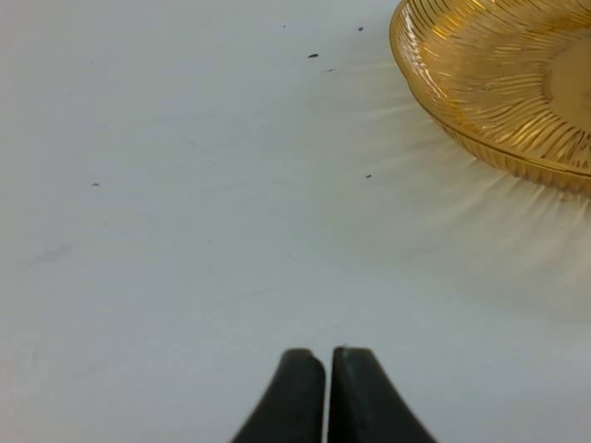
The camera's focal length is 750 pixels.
> Can you tell if pixel <505, 418> is more than 6.3 inches away from the camera? Answer in JSON.
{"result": true}
> whether pixel <26, 284> is farther from the viewer than pixel <118, 387>
Answer in JSON.
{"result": true}
> Pixel <268, 81> or pixel <94, 343>, which one's closer? Answer in JSON.
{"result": "pixel <94, 343>"}
> How far would I have to move to get from pixel <94, 343> to pixel <364, 315> in a straight line in inches? Roughly is fine. Answer in JSON.
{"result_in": 4}
